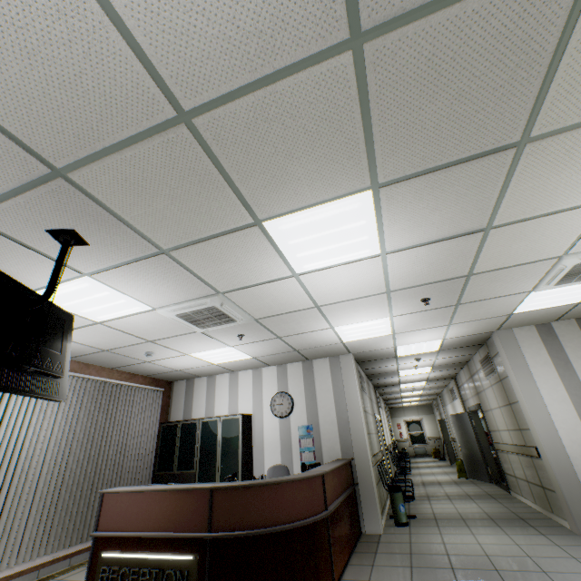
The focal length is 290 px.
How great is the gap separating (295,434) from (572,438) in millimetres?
4960

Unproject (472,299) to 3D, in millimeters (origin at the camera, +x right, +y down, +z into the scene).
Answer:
(2751, 130, 4391)

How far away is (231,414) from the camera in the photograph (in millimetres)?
6547

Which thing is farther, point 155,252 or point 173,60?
point 155,252

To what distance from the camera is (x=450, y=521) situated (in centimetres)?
560

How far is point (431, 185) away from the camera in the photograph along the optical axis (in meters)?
2.30

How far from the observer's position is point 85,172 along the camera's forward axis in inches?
77.4

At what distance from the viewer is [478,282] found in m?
3.91

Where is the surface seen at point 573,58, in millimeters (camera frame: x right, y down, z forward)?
(1519, -1246, 1561)

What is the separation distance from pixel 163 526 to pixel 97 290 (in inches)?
110

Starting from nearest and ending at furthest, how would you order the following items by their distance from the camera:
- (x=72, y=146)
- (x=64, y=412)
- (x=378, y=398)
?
(x=72, y=146) → (x=64, y=412) → (x=378, y=398)

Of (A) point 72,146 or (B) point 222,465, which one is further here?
(B) point 222,465

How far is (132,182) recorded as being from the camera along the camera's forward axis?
6.79 feet

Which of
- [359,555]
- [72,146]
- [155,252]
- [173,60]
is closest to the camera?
[173,60]

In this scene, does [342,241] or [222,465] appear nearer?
[342,241]

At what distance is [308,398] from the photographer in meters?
6.67

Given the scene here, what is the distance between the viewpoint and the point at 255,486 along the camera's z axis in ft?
10.7

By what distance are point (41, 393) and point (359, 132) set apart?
3.11 meters

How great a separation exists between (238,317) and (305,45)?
332 cm

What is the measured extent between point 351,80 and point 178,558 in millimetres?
4548

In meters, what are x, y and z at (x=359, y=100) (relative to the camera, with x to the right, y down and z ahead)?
(0.40, -1.10, 1.69)

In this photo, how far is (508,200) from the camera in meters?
2.51

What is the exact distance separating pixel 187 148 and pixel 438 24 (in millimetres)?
1495
